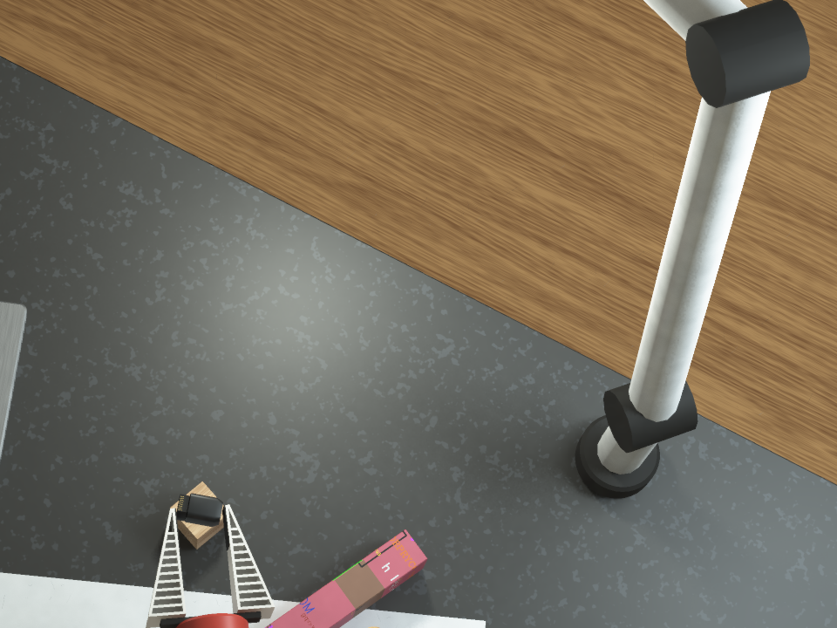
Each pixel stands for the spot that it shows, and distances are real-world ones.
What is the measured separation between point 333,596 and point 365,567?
4.5 cm

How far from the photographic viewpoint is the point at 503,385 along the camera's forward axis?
2263mm

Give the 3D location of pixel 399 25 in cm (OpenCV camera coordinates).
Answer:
(-3.0, -46.7, 335.8)

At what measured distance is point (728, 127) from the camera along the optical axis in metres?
1.641

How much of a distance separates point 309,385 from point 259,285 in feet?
0.418

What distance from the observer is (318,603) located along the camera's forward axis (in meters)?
2.109

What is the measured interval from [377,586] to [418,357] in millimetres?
275

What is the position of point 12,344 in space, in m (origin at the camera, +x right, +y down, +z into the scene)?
(-0.432, 0.032, 2.202)

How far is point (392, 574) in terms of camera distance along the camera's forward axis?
6.984 ft

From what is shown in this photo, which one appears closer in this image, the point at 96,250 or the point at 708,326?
the point at 96,250

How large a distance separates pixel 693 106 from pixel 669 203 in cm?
18.0

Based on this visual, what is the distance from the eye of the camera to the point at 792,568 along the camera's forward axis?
2.229 metres

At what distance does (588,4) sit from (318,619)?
62.65 inches

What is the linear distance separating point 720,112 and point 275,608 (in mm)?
794

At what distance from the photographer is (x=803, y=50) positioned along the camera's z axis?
157.8 cm

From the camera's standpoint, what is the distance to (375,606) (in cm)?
216.1

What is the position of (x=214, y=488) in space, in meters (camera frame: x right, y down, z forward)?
(-0.215, 0.184, 2.185)

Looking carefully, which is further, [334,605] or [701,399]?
[701,399]

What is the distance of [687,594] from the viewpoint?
7.235 ft

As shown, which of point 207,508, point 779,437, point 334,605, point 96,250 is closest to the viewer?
point 207,508

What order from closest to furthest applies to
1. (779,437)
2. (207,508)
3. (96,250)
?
(207,508) < (96,250) < (779,437)

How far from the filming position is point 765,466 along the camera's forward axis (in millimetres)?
2266

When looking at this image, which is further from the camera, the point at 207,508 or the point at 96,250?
the point at 96,250
